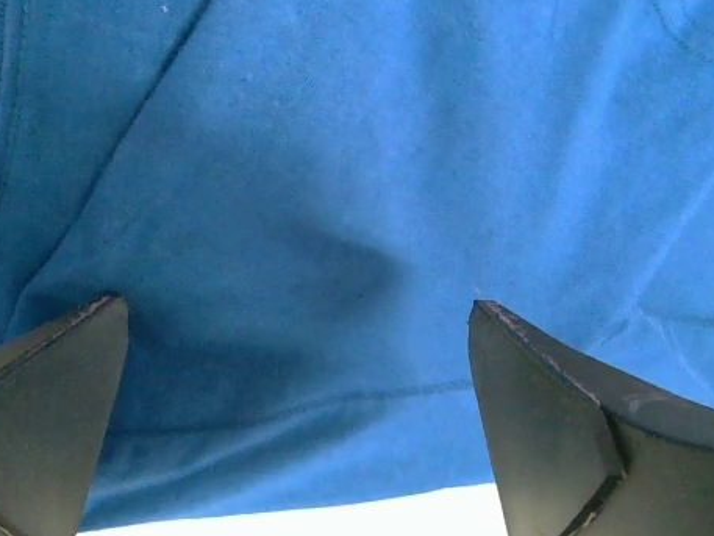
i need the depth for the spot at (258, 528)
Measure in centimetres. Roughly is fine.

22 cm

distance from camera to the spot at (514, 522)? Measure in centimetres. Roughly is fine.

12 cm

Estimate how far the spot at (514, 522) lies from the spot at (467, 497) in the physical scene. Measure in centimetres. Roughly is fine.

16 cm

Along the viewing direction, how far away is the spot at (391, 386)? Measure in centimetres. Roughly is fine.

20 cm

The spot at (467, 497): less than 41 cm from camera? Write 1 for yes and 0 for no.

1

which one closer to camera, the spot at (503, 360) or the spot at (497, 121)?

the spot at (503, 360)

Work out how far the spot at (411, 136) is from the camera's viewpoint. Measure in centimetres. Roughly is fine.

16 cm

